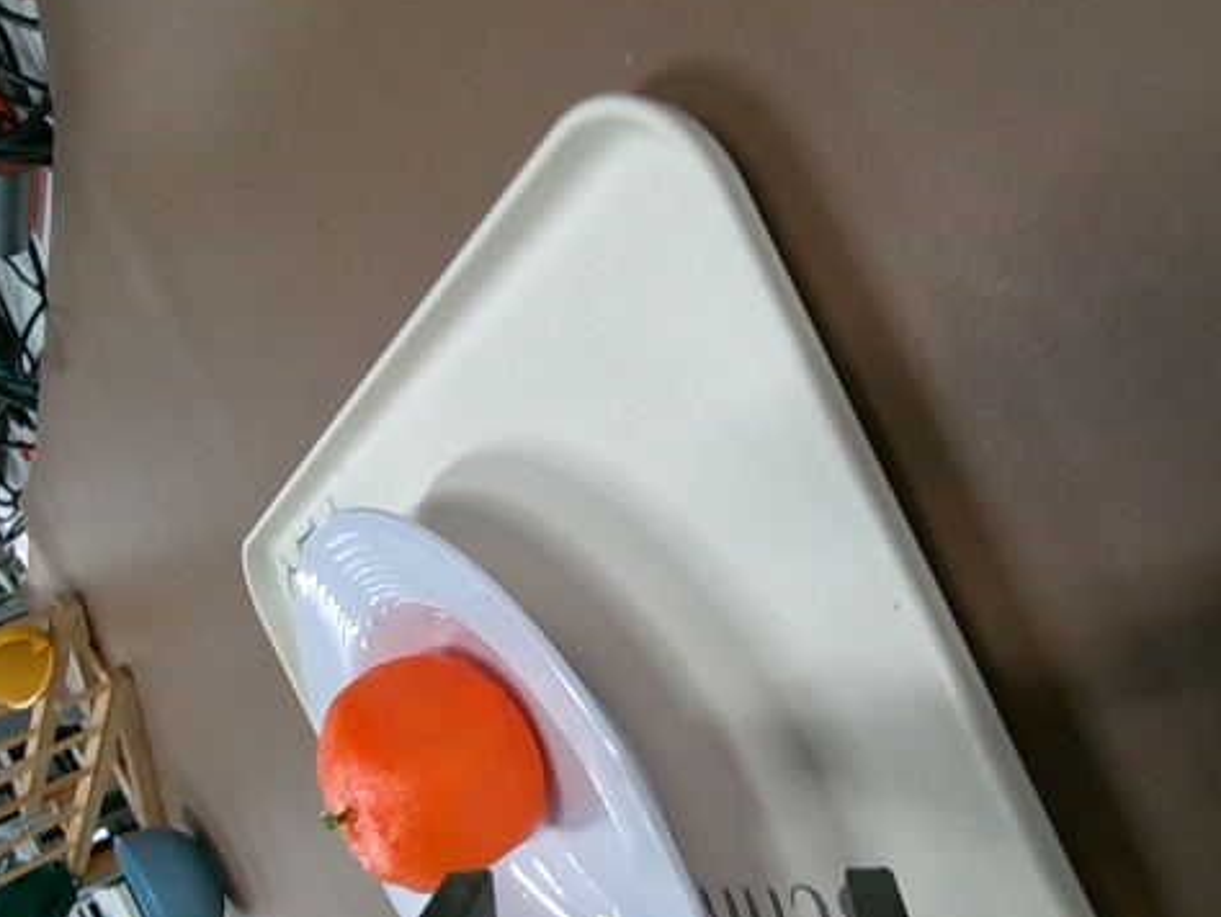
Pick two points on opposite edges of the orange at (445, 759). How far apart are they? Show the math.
True size ~ 6.3 cm
Opposite edges: (330, 811), (530, 722)
Size in the image = sqrt((530 - 330)**2 + (811 - 722)**2) = 219 px
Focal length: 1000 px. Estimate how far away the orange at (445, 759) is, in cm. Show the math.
Distance from the camera = focal length * true size / size in the image = 1000 * 6.3 / 219 = 28.8 cm
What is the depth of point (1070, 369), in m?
0.160
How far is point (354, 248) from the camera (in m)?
0.313
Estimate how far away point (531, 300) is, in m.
0.248
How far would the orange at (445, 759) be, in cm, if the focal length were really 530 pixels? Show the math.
Distance from the camera = focal length * true size / size in the image = 530 * 6.3 / 219 = 15.2 cm
